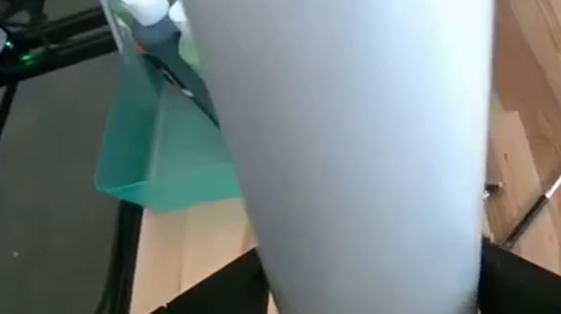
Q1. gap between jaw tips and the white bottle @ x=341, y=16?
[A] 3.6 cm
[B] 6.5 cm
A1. [B]

